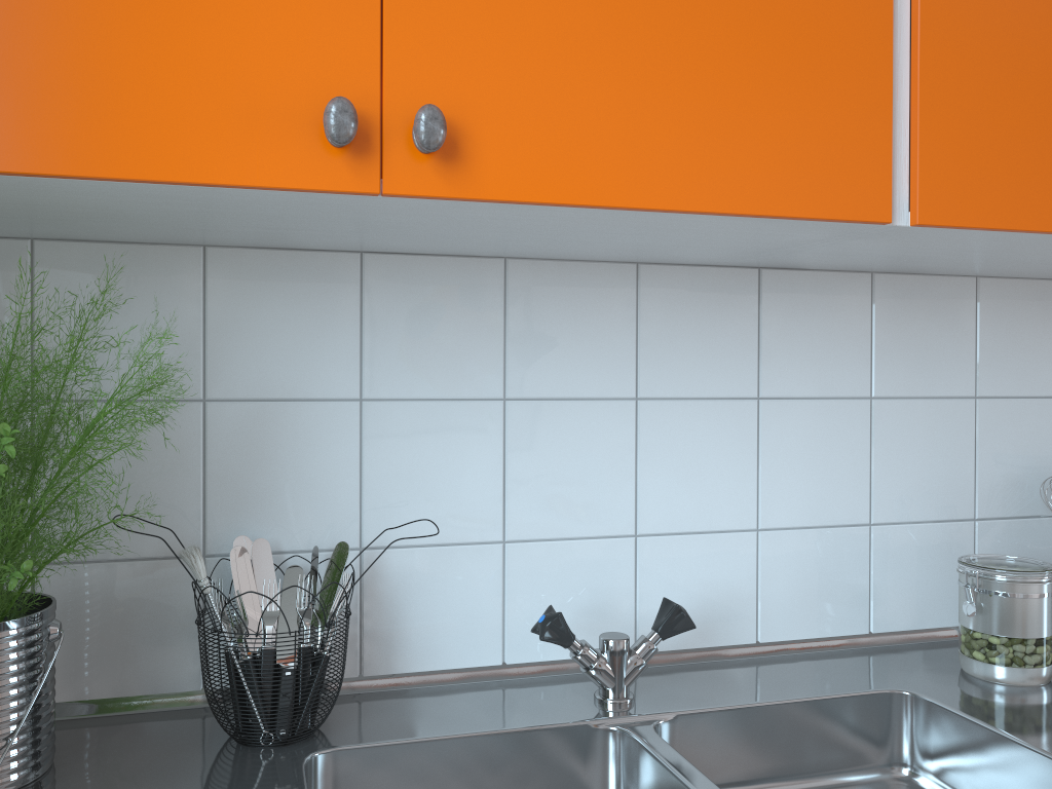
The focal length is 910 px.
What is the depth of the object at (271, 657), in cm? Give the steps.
Edges: (270, 582), (269, 732)
True span: about 16.9 cm
Apparent span = sqrt((270 - 269)^2 + (732 - 582)^2) = 150 px
Distance = focal length * true span / apparent span = 910 * 16.9 / 150 = 102.5 cm
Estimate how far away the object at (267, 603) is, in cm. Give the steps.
Edges: (261, 538), (274, 654)
True span: about 13.5 cm
Apparent span = sqrt((274 - 261)^2 + (654 - 538)^2) = 117 px
Distance = focal length * true span / apparent span = 910 * 13.5 / 117 = 105.0 cm
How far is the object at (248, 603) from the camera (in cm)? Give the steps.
Edges: (238, 537), (256, 648)
True span: about 13.0 cm
Apparent span = sqrt((256 - 238)^2 + (648 - 537)^2) = 112 px
Distance = focal length * true span / apparent span = 910 * 13.0 / 112 = 105.6 cm
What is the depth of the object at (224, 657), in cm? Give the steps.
Edges: (232, 549), (268, 742)
True span: about 20.5 cm
Apparent span = sqrt((268 - 232)^2 + (742 - 549)^2) = 196 px
Distance = focal length * true span / apparent span = 910 * 20.5 / 196 = 95.2 cm
